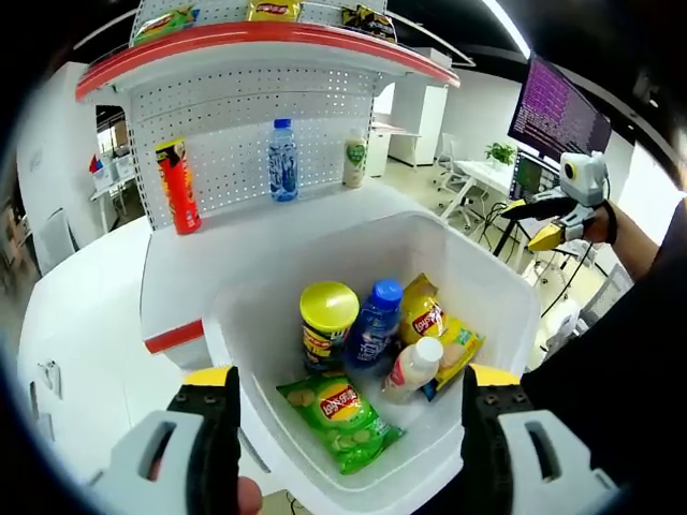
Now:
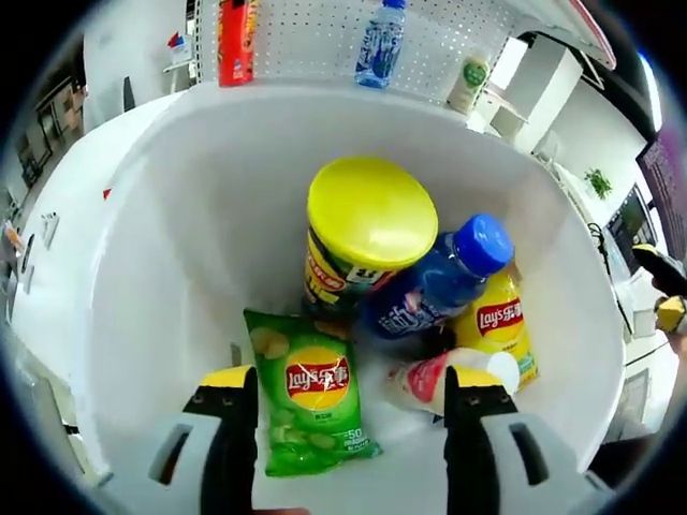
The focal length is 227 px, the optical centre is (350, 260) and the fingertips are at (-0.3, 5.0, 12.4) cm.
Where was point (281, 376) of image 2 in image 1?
[319, 411]
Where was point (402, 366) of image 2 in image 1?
[385, 377]
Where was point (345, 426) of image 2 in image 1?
[369, 419]
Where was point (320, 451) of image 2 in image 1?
[365, 445]
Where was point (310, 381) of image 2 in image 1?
[337, 404]
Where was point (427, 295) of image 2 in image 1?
[372, 330]
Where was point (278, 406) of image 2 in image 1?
[326, 429]
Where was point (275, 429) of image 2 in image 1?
[332, 444]
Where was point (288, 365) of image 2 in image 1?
[319, 403]
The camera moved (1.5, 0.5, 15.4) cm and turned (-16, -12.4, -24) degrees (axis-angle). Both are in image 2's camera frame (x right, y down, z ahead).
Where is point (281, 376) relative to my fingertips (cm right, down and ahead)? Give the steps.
Match in image 1: (319, 411)
Lens distortion: too large to triangulate
Estimated depth: about 19.1 cm
Right of the camera: about -6.6 cm
Down from the camera: about 11.1 cm
From the fingertips = (right, down, depth) - fingertips = (-6.6, 11.1, 19.1) - (-0.3, 5.0, 12.4) = (-6.3, 6.1, 6.7) cm
Would closing now pinch that exact spot? no
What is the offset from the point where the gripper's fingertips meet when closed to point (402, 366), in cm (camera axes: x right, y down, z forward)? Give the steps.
Match in image 1: (385, 377)
Lens distortion: too large to triangulate
Estimated depth: about 24.7 cm
Right of the camera: about 6.2 cm
Down from the camera: about 12.8 cm
From the fingertips = (right, down, depth) - fingertips = (6.2, 12.8, 24.7) - (-0.3, 5.0, 12.4) = (6.5, 7.8, 12.3) cm
Would closing now pinch that exact spot? no
